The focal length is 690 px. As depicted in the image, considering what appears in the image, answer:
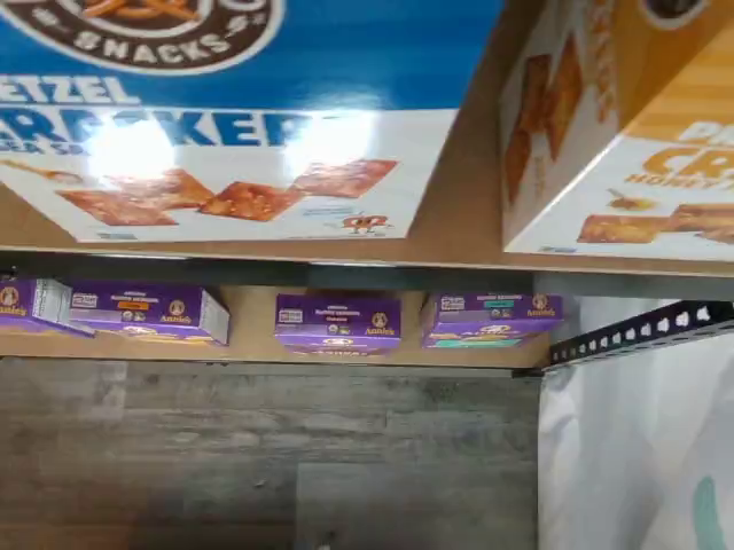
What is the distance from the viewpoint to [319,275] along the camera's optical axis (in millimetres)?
344

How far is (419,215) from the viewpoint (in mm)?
310

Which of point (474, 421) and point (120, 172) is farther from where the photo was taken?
point (474, 421)

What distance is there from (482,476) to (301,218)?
814mm

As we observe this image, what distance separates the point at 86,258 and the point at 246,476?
0.72 metres

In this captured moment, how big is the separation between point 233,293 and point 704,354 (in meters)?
0.61

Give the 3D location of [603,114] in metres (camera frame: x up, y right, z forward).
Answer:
(0.047, 0.061, 0.187)

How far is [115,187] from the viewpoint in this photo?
0.749ft

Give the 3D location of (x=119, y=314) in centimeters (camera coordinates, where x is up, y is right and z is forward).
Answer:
(-2.9, -27.5, 74.5)

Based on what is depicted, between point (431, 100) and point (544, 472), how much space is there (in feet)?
2.91

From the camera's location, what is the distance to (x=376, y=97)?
170 millimetres

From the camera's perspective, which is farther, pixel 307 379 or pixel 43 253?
pixel 307 379

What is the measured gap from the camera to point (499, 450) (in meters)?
1.01

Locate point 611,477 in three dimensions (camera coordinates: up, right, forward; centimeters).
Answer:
(-26.0, 32.3, 95.5)

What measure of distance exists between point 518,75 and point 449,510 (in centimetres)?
81.6

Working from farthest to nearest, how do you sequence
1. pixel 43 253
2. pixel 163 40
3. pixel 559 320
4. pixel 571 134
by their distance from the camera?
pixel 559 320
pixel 43 253
pixel 571 134
pixel 163 40

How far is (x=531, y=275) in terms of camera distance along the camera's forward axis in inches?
13.24

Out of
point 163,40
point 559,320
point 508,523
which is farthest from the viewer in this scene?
point 508,523

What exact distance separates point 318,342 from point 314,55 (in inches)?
25.54

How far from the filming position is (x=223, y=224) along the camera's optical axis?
271mm

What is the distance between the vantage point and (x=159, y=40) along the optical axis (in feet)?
0.48

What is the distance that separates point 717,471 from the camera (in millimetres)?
776

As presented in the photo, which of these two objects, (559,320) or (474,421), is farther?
(474,421)
